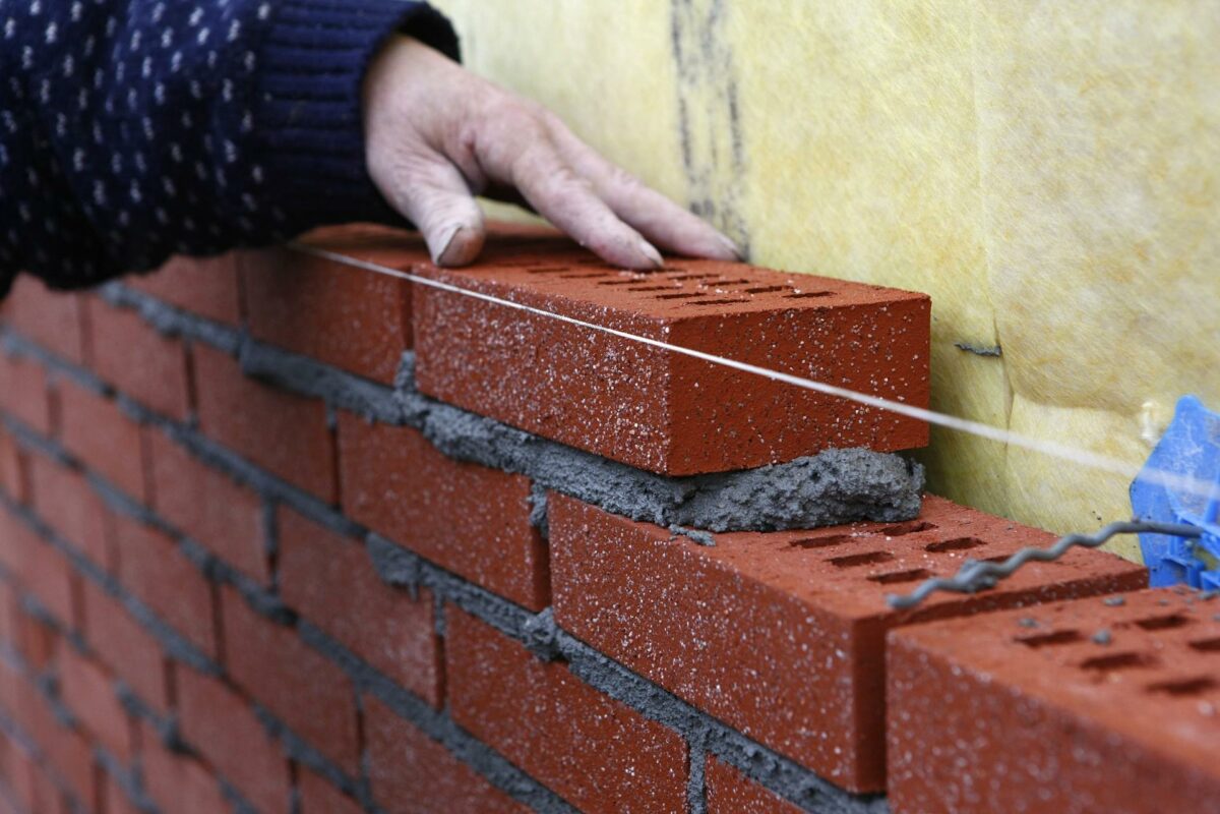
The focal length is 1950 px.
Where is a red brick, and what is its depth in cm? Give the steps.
Location: (788, 613)
Edges: (559, 623), (1145, 583)
Size in the image = √((1145 - 559)² + (623 - 583)²) = 587 px
True size ≈ 19.0 cm
Distance = focal length × true size / size in the image = 1950 × 19.0 / 587 = 63.1 cm
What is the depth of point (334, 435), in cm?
89.9
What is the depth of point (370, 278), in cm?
83.3
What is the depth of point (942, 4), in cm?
67.2
